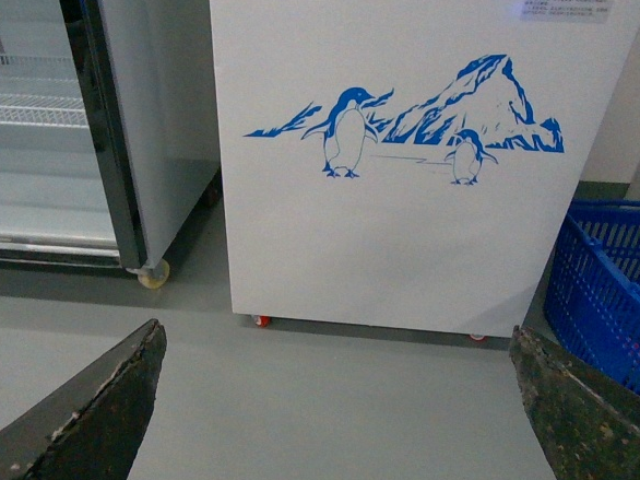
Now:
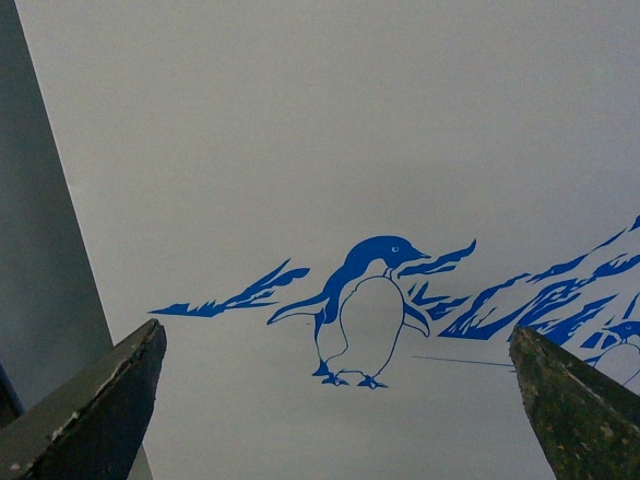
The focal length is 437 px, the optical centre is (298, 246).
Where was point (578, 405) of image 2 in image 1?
on the gripper
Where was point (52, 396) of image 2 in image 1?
on the gripper
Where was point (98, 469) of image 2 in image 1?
on the gripper
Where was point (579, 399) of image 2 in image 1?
on the gripper
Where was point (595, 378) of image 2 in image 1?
on the gripper
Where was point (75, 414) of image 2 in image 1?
on the gripper
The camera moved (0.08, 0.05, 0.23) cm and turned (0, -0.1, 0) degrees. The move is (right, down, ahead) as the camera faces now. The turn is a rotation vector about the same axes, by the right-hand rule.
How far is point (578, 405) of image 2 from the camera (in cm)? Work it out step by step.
In image 1: it moves with the camera, so can't triangulate
Depth ≈ 7.9 cm
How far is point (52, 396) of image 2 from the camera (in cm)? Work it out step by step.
In image 1: it moves with the camera, so can't triangulate
Depth ≈ 7.2 cm
